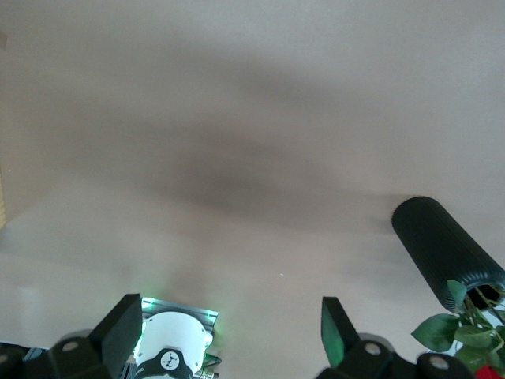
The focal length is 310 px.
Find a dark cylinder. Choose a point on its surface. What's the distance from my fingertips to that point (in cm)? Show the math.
Where the fingertips would meet: pixel (234, 301), depth: about 16.4 cm
Dark cylinder: pixel (444, 252), depth: about 44.3 cm
Forward = object depth - fingertip depth = 44.3 - 16.4 = 27.9 cm
Right of the fingertips: about 28.9 cm
Down from the fingertips: about 3.0 cm
Total distance = sqrt(forward^2 + right^2 + down^2) = sqrt(27.9^2 + 28.9^2 + 3.0^2) = 40.3 cm
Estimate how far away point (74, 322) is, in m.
0.732
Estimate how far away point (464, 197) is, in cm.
56.2
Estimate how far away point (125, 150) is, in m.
0.509
